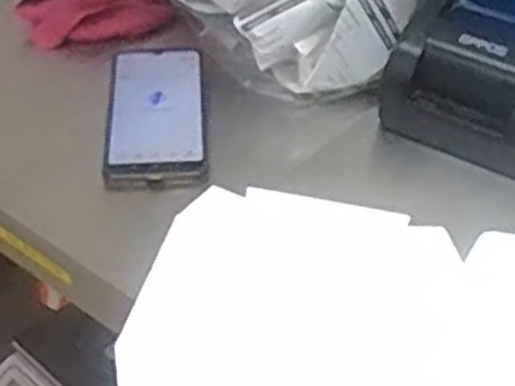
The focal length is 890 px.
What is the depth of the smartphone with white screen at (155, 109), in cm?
71.1
